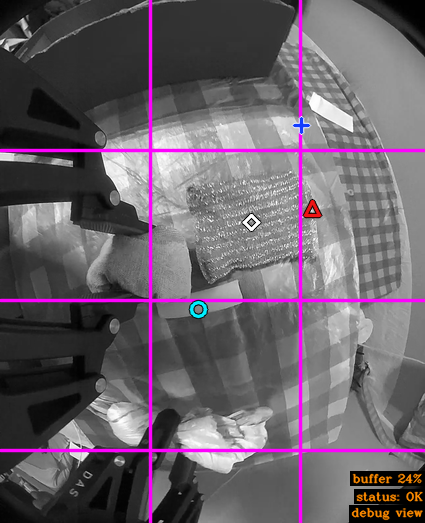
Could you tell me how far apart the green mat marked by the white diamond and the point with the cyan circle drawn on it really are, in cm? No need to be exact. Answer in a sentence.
I'd say 8cm.

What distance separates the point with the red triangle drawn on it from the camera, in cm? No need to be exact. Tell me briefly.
15cm or so.

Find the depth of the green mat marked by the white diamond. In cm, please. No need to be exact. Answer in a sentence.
The depth is 15cm.

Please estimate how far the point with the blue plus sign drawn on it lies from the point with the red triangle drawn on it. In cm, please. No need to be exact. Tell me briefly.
Just about 10cm.

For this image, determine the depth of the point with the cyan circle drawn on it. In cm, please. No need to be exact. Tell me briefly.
Depth: 16cm.

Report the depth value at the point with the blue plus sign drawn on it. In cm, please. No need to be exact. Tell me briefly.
16cm from the camera.

